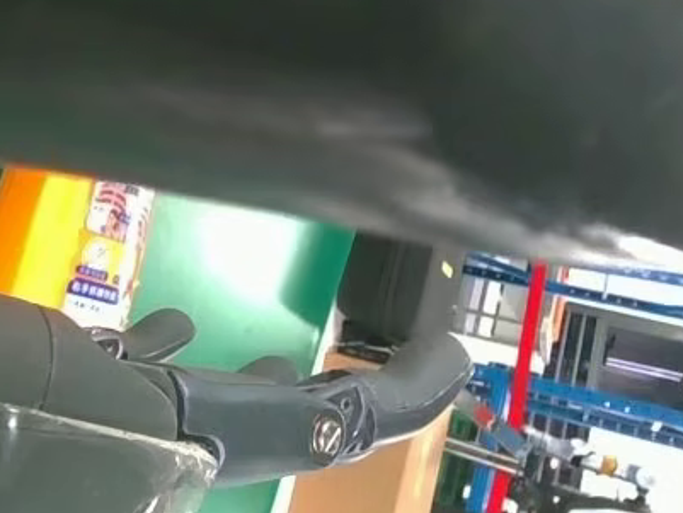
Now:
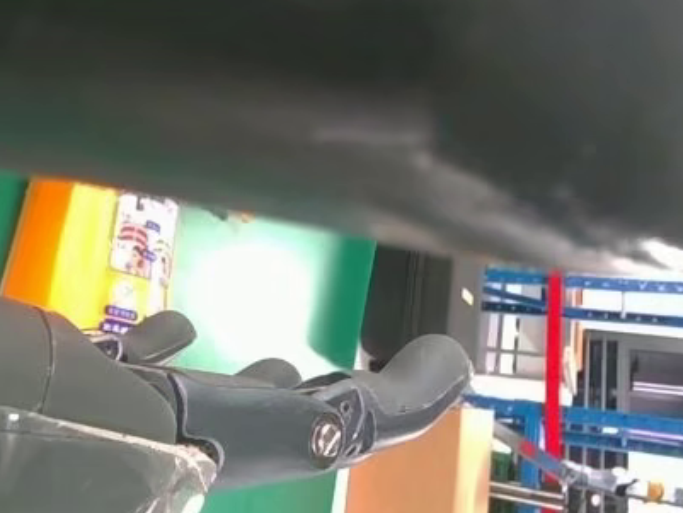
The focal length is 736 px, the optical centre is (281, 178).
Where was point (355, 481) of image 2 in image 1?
hidden
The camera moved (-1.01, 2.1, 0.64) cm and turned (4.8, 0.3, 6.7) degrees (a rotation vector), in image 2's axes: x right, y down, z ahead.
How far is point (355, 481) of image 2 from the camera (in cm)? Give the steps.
In image 1: hidden, so can't triangulate
Estimated depth ≈ 79.3 cm
